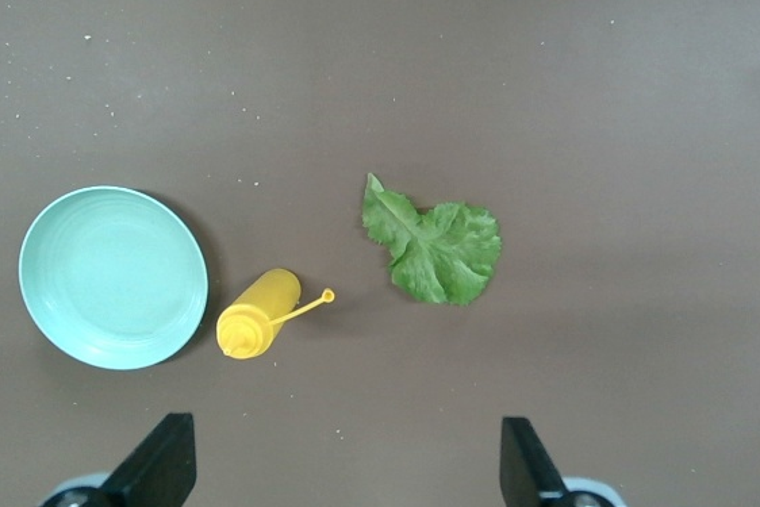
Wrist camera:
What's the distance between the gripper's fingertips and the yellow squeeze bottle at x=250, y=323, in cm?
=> That's about 27.6 centimeters.
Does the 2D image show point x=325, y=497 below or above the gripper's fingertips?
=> In the 2D image, point x=325, y=497 is below the gripper's fingertips.
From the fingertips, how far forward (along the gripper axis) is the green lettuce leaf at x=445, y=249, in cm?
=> The green lettuce leaf at x=445, y=249 is 39.4 centimeters ahead.
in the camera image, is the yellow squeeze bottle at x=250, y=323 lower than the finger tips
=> No.
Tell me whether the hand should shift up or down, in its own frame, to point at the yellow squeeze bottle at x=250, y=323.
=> For pointing at the yellow squeeze bottle at x=250, y=323, the required vertical shift in gripper coordinates is down.
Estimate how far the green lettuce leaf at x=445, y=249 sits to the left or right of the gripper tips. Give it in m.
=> 0.076 meters to the right to line up with the green lettuce leaf at x=445, y=249.
